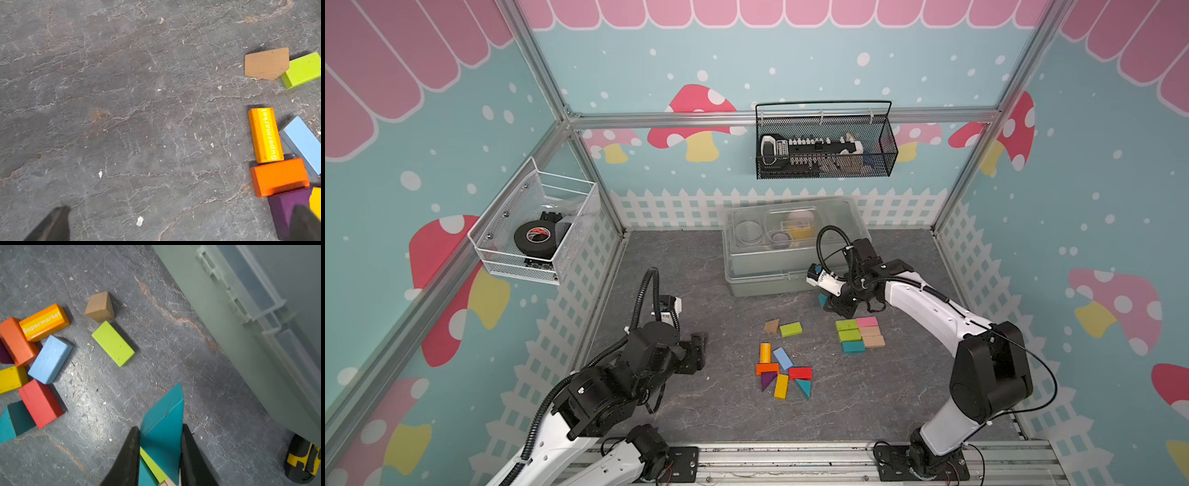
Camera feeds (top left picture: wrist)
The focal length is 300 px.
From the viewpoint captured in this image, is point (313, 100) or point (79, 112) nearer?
point (79, 112)

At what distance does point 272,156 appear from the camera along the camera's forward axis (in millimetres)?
345

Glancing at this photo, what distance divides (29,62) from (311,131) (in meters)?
0.349

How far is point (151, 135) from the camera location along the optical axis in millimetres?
349

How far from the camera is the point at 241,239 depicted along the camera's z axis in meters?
0.337

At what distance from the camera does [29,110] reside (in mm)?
338

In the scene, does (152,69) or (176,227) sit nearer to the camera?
(176,227)

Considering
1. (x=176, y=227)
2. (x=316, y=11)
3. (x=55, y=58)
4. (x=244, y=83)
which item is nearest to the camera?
(x=176, y=227)

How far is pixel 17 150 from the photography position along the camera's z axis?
32.8 cm

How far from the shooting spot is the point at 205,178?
0.345 m

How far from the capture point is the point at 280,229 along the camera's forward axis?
1.086ft

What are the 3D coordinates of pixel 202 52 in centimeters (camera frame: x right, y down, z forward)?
(5.6, -8.4, 38.0)

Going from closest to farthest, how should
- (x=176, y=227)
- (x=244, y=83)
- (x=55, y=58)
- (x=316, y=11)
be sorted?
(x=176, y=227) < (x=55, y=58) < (x=244, y=83) < (x=316, y=11)

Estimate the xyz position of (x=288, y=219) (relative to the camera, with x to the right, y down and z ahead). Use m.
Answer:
(0.130, 0.091, 0.319)

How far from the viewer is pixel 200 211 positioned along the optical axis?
1.107 ft

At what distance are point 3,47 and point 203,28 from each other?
0.246 m

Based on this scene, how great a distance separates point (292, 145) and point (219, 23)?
6.79 inches

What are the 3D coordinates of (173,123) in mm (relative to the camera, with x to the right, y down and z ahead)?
(17, 1, 355)

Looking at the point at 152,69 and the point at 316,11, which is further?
the point at 316,11

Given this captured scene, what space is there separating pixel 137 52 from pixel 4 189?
19.4cm

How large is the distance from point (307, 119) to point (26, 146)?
0.328 meters

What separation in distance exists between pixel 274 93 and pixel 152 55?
16.4 cm

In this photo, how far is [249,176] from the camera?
1.154 ft
